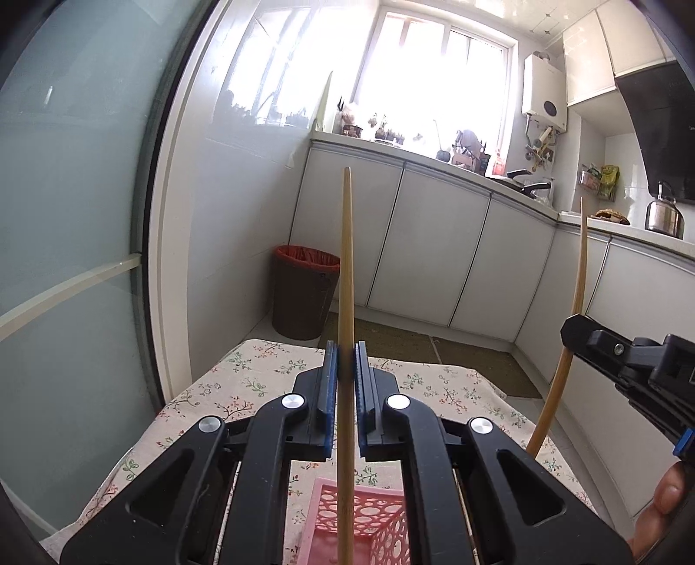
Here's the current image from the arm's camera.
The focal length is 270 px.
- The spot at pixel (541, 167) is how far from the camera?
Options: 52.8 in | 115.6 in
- 52.8 in
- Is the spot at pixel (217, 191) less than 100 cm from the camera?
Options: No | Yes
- Yes
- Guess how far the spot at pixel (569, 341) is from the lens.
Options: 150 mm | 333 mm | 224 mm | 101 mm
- 101 mm
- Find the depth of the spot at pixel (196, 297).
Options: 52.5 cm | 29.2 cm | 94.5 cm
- 52.5 cm
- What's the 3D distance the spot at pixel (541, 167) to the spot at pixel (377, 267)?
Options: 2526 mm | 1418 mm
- 1418 mm
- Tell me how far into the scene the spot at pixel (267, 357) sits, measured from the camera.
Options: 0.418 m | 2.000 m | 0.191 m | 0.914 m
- 0.418 m
